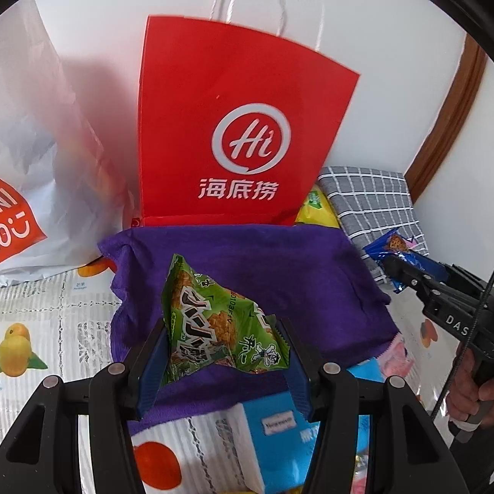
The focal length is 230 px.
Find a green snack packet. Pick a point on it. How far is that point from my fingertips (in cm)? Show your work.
Where the fingertips would meet: pixel (222, 324), depth ≈ 13.1 cm
Green snack packet: pixel (211, 323), depth ≈ 9.6 cm
Forward = object depth - fingertip depth = 9.6 - 13.1 = -3.5 cm
Right of the fingertips ≈ -0.5 cm
Down from the fingertips ≈ -1.0 cm
Total distance = sqrt(forward^2 + right^2 + down^2) = sqrt((-3.5)^2 + (-0.5)^2 + (-1.0)^2) = 3.7 cm
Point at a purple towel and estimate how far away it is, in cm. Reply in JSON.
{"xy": [304, 273], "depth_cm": 31.9}
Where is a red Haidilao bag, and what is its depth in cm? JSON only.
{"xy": [243, 110], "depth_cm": 18.4}
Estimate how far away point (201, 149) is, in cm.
21.1
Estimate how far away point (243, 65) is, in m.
0.147
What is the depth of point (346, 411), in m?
0.050
